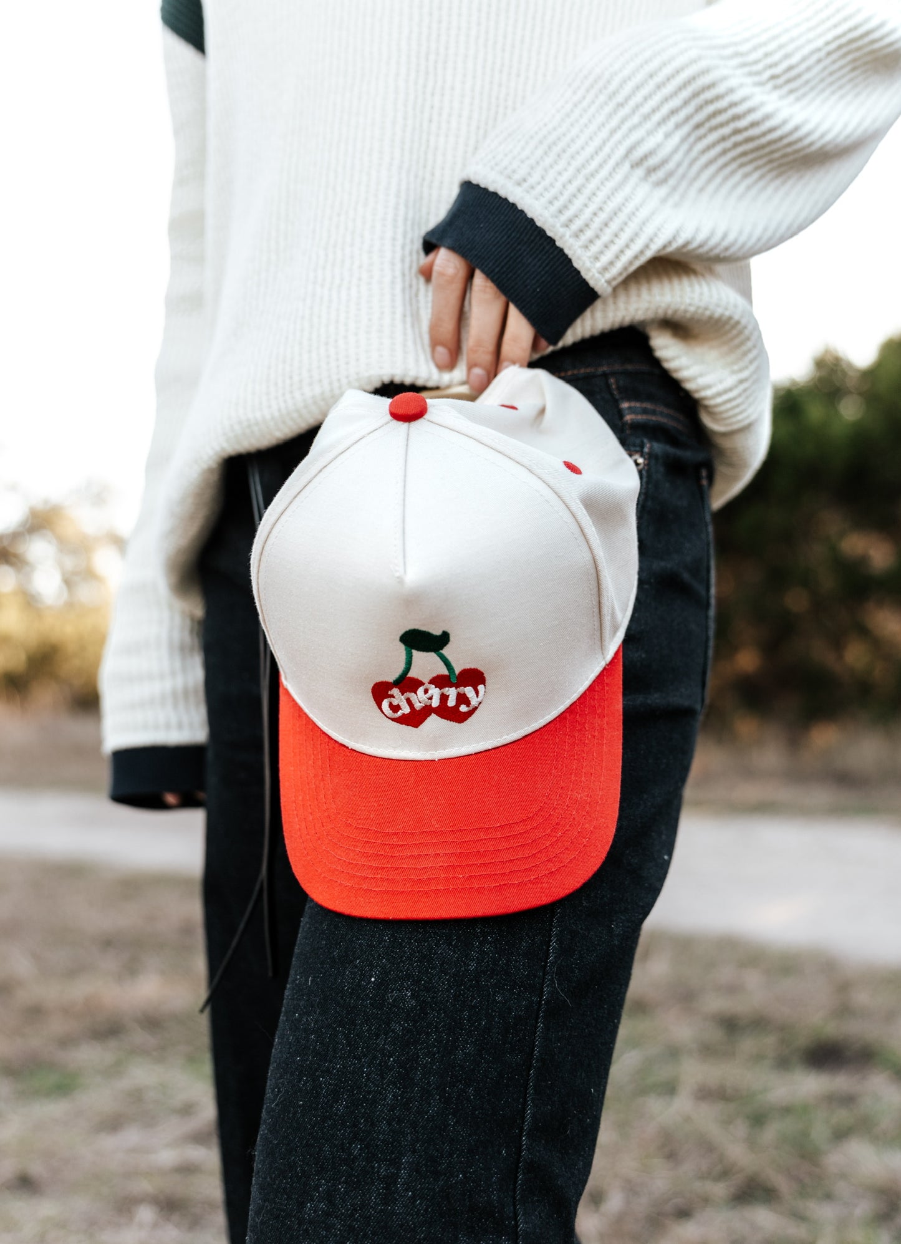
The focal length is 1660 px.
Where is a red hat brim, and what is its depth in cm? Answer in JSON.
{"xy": [453, 815], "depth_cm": 85.7}
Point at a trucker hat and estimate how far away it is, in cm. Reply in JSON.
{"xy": [449, 647], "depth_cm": 83.8}
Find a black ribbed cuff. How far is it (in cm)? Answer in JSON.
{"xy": [515, 259], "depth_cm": 92.8}
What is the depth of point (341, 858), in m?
0.873
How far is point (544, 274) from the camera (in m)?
0.922
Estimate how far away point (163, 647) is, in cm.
118.1
